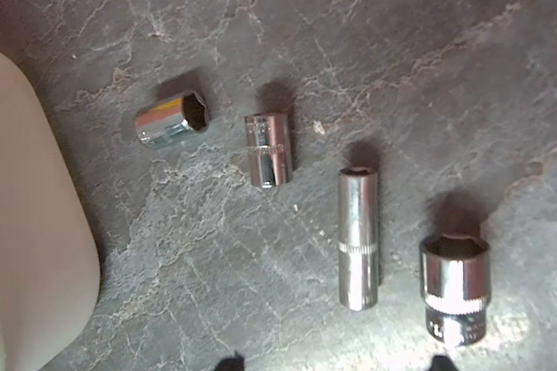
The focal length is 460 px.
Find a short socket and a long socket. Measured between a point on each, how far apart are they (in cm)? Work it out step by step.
Short socket: at (456, 271), depth: about 14.9 cm
Long socket: at (356, 182), depth: about 16.5 cm
Difference in the image plane: about 4.0 cm
Depth difference = 16.5 - 14.9 = 1.6 cm
Straight-line distance = sqrt(difference in the image plane^2 + depth difference^2) = sqrt(4.0^2 + 1.6^2) = 4.3 cm
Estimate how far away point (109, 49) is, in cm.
20.7
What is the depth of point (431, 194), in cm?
17.1
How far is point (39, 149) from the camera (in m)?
0.20
